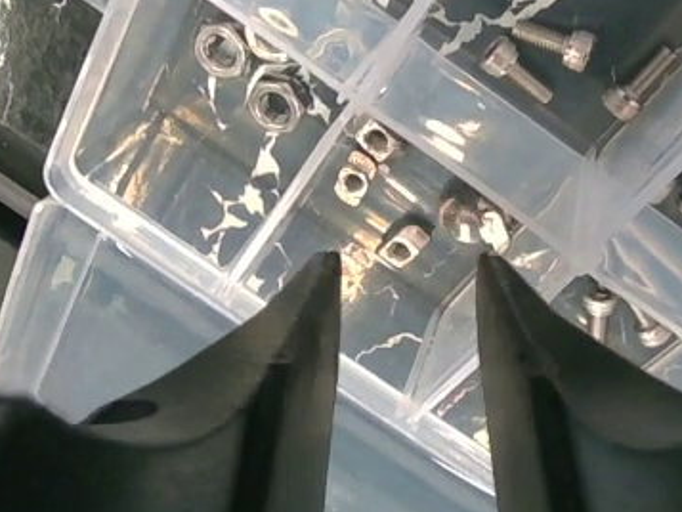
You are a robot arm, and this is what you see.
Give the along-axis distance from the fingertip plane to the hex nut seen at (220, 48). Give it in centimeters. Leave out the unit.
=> 5.8
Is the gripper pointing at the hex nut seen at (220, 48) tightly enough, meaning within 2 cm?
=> No.
